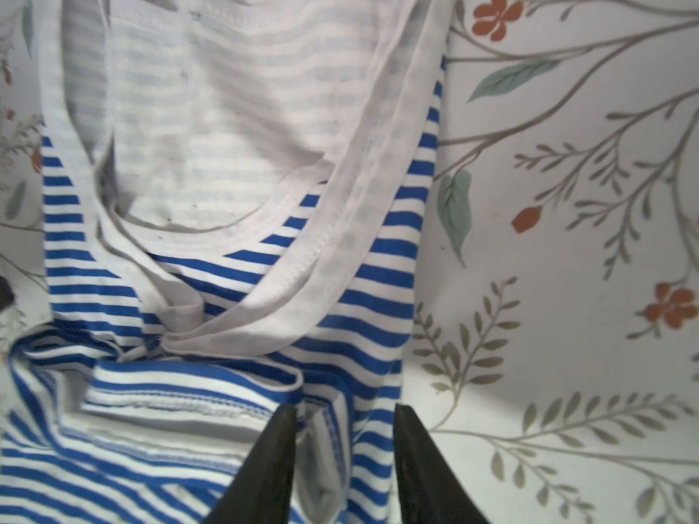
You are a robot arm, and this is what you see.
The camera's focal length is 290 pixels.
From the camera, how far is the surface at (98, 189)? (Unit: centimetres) I'd say 14.8 centimetres.
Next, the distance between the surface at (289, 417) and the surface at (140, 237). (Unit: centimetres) Close to 11.7 centimetres.
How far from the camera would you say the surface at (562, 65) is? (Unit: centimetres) Somewhere near 10.1 centimetres.
